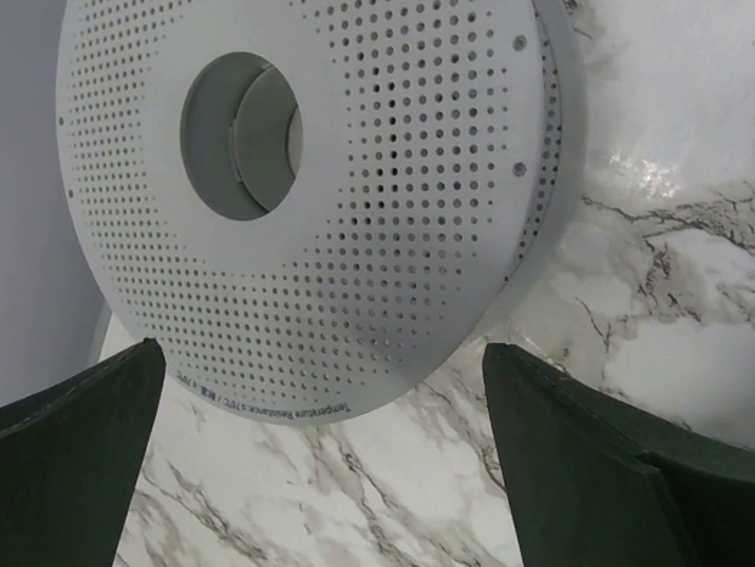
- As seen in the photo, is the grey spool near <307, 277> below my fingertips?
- No.
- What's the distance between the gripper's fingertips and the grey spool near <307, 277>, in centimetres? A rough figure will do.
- About 4 cm.
